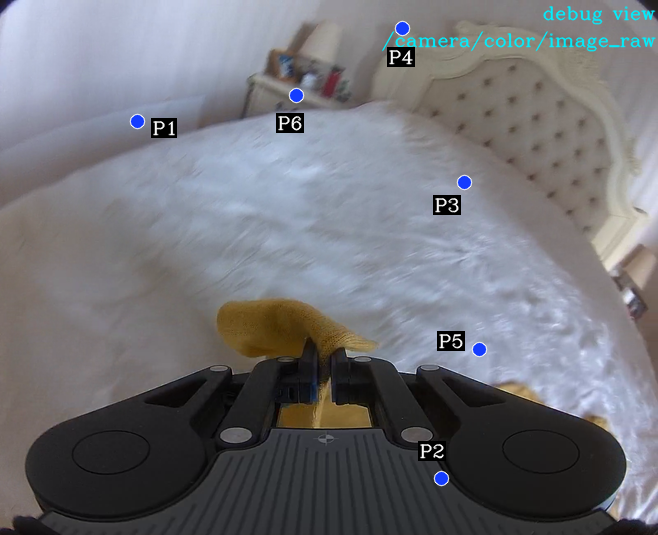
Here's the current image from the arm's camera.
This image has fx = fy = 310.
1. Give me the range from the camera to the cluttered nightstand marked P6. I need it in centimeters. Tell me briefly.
Maybe 127.1 cm.
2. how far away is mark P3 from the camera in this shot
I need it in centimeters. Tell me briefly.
Roughly 96.9 cm from the viewpoint.
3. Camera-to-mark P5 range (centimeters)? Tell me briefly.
Mark P5 sits about 36.4 cm away.
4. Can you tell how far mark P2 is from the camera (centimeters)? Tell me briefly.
4.6 cm.
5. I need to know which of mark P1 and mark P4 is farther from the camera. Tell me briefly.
Mark P4 is further away.
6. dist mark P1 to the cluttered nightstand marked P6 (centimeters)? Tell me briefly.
They're about 74.2 cm apart.
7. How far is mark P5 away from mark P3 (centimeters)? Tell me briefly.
79.2 cm or so.
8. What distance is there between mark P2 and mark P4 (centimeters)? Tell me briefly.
Just about 174.4 cm.
